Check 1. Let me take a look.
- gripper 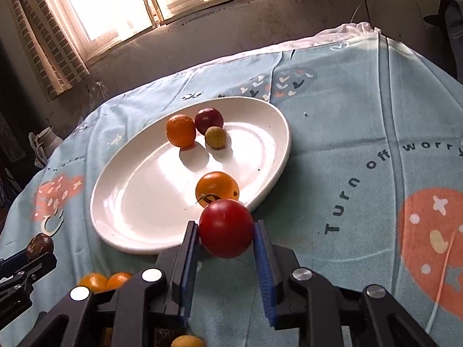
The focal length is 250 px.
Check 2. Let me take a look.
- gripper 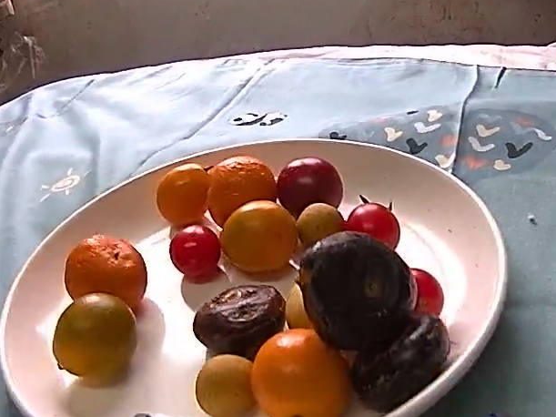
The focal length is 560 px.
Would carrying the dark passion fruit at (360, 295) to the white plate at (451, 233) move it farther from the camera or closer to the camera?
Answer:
Farther
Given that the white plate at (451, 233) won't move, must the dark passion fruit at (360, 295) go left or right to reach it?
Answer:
Right
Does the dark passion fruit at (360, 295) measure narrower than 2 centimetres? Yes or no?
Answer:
No
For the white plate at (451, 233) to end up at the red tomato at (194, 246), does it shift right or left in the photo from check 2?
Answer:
Left
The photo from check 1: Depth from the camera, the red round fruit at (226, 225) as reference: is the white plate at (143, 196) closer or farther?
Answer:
Farther
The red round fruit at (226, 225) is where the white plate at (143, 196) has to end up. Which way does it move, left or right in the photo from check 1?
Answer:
Right
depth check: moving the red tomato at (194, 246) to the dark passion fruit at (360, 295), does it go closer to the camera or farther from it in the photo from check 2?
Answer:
Closer
